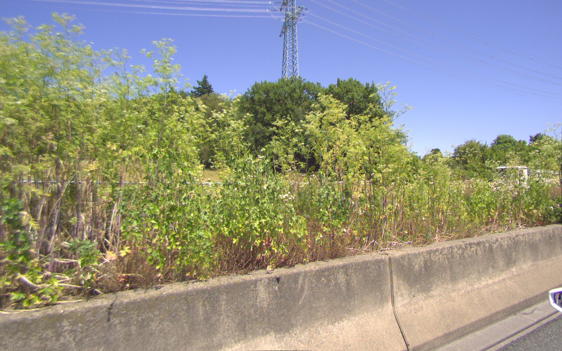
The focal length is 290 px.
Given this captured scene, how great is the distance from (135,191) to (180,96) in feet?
2.79

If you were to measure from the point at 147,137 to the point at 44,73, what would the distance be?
30.6 inches

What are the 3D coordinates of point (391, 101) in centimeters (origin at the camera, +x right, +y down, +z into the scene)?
(121, -81, 322)

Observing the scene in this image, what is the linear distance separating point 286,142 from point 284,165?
1.03ft

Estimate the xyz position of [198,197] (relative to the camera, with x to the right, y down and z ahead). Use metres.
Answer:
(-0.76, 0.17, 2.58)

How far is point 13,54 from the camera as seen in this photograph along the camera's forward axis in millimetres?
1971

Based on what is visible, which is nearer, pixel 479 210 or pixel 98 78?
pixel 98 78

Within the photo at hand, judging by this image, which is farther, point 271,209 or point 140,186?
point 271,209

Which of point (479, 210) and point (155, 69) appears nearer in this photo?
point (155, 69)

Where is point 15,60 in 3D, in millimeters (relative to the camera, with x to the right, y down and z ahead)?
(-1782, -747, 1919)

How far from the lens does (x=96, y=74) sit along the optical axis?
2382 mm

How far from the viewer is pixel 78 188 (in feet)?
6.80

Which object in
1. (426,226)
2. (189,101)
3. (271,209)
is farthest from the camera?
(426,226)

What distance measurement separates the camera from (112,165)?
2.46m

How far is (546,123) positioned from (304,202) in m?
5.76

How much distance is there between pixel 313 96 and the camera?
9.06 feet

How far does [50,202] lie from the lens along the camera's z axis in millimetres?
2150

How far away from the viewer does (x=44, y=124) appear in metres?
1.77

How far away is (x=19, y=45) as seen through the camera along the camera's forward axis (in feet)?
6.35

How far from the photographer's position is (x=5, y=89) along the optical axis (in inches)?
70.9

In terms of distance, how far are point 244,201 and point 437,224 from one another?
9.12ft

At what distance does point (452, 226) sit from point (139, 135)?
12.2ft

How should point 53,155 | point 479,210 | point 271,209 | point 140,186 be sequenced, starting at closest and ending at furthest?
point 53,155 → point 140,186 → point 271,209 → point 479,210
